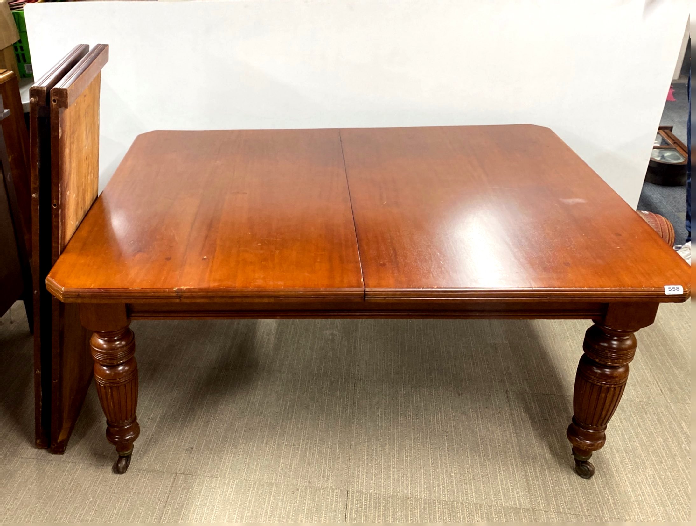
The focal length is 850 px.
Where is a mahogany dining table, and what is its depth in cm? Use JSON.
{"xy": [367, 246], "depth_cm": 213.5}
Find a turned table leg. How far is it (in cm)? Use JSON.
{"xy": [602, 378], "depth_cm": 222.2}
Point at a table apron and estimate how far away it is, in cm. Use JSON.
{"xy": [367, 311], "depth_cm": 211.6}
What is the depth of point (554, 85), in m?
3.024
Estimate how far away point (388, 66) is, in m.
2.984
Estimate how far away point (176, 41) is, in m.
2.909
